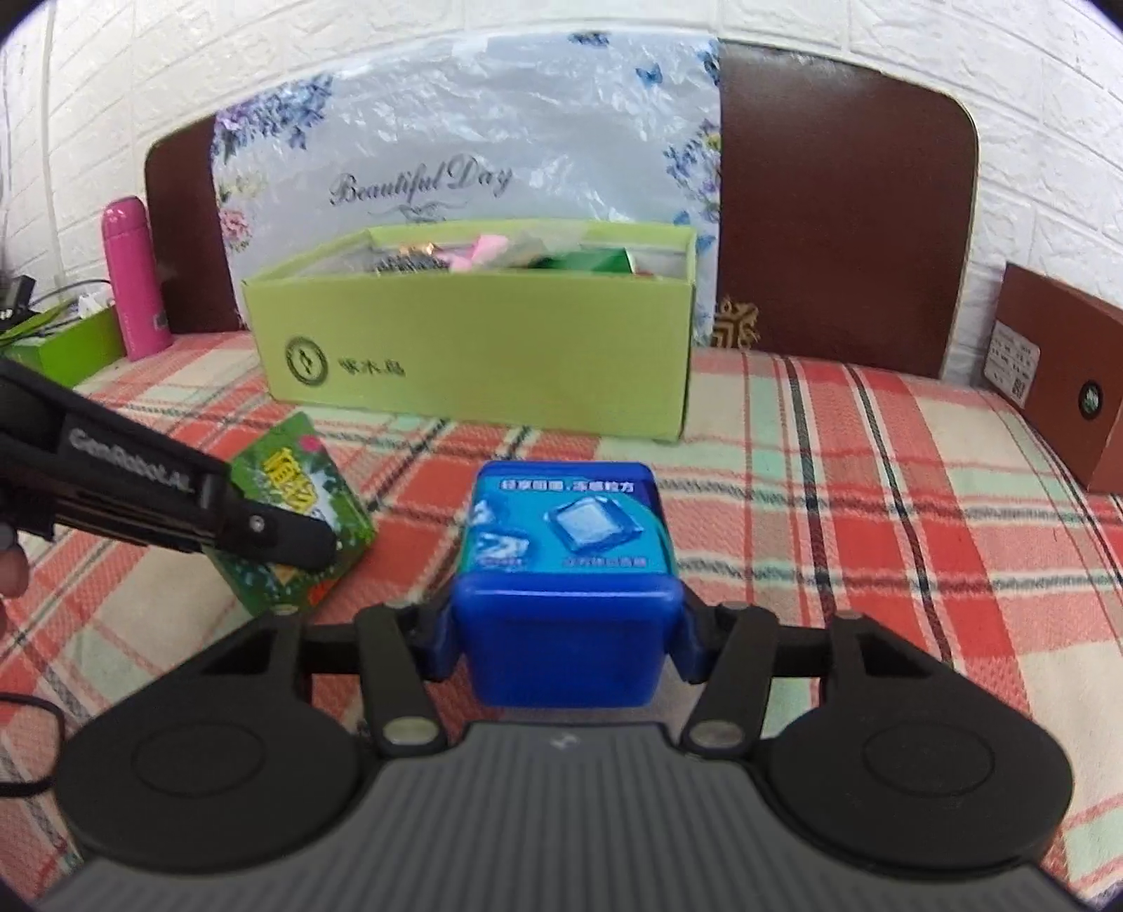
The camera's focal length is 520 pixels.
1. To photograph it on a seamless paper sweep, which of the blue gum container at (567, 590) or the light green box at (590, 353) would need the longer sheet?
The light green box
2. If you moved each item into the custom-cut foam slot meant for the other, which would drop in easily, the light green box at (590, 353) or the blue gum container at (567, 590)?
The blue gum container
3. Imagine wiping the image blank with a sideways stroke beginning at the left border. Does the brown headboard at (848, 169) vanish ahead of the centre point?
No
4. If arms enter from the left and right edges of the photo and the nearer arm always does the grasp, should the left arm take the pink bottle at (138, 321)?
Yes
